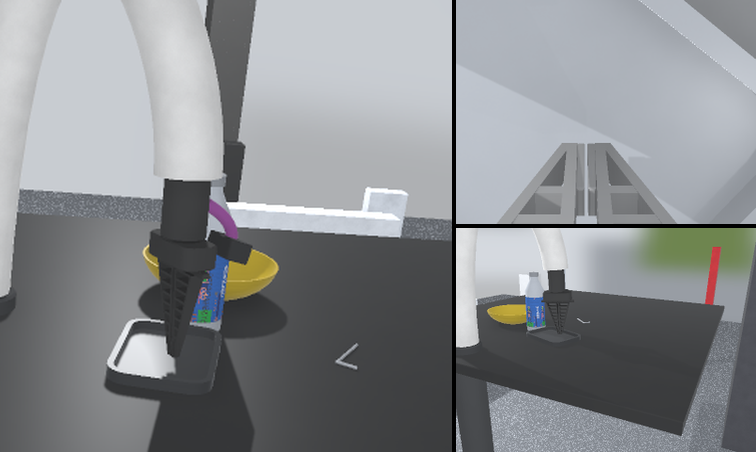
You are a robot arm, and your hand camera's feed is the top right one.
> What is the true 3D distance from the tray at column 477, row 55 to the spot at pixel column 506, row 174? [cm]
about 3.8 cm
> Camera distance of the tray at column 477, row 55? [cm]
about 11.9 cm
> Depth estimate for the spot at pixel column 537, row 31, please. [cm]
about 11.8 cm
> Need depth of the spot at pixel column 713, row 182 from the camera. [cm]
about 14.1 cm
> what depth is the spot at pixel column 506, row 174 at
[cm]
about 13.4 cm
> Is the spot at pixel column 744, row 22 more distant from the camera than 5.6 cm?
yes
